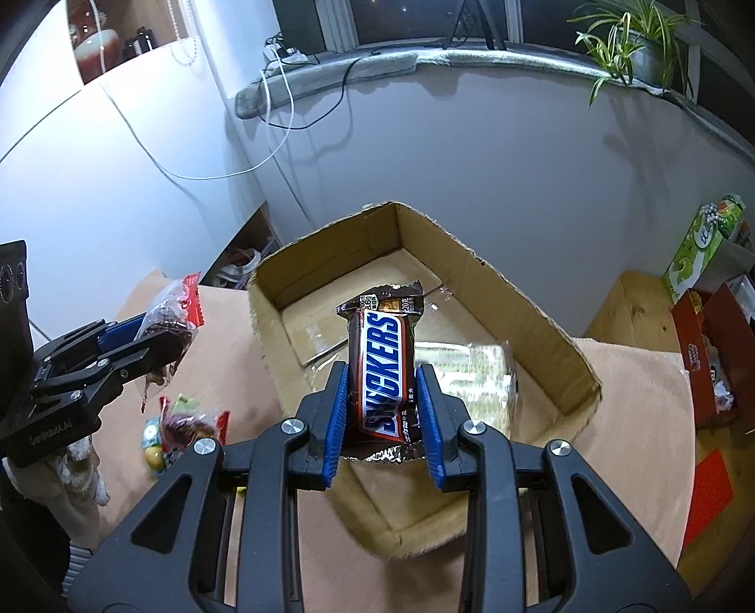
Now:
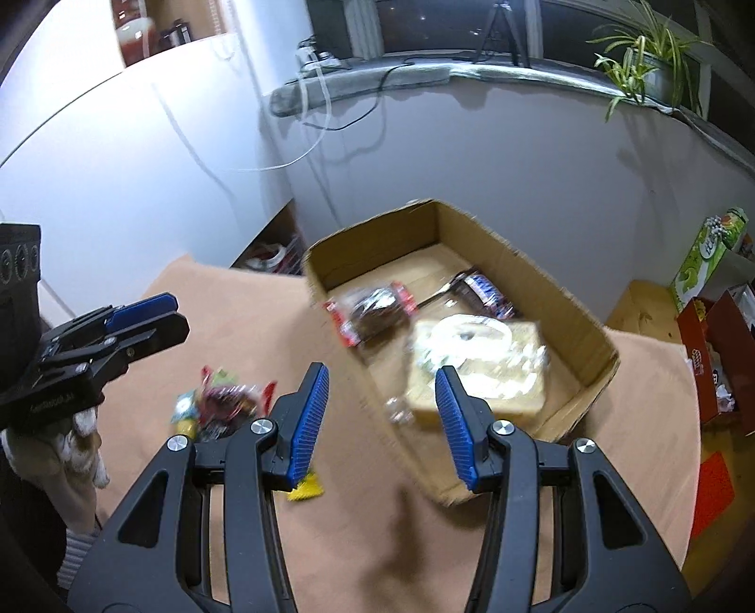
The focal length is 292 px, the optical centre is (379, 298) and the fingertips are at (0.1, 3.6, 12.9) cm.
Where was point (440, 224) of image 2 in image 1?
[401, 228]
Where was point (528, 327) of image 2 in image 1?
[493, 352]
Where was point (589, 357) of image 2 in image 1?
[568, 383]
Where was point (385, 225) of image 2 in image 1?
[341, 232]
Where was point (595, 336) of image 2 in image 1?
[575, 362]
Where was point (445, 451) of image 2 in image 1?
[400, 489]
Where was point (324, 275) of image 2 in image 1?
[276, 293]
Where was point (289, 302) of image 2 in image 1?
[246, 322]
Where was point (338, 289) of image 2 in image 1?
[292, 307]
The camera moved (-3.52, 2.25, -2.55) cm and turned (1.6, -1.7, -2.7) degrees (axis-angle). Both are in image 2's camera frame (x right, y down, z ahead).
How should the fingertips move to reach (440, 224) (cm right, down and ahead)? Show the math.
In image 1: (401, 228)
Lens distortion: too large to triangulate
Depth by eye ≈ 33.1 cm
Right of the camera ≈ 7.2 cm
Down from the camera ≈ -8.6 cm
Offset = (right, down, depth) - fingertips = (7.2, -8.6, 33.1) - (0.1, 3.6, 12.9) = (7.1, -12.2, 20.2) cm
Between the fingers? no
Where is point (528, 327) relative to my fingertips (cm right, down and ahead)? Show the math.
In image 1: (493, 352)
Lens distortion: significant, but it mostly cancels in the depth
With the camera's turn undone = (493, 352) rotated by (-1.6, 1.7, 2.7) degrees = (501, 367)
Shift in y = 367 - 327 = 40 px
Pixels from centre = 367 - 298 = 69 px
Depth = (focal length * move down - pixels from centre * move ahead) / shift = (292 * 2.25 - 69 * (-2.55)) / 40 = (657 - (-175.95)) / 40 = 832.95 / 40 = 20.8 cm
Right of the camera ≈ 11.7 cm
Down from the camera ≈ 2.4 cm
Offset = (right, down, depth) - fingertips = (11.7, 2.4, 20.8) - (0.1, 3.6, 12.9) = (11.6, -1.2, 7.9) cm
Between the fingers? no
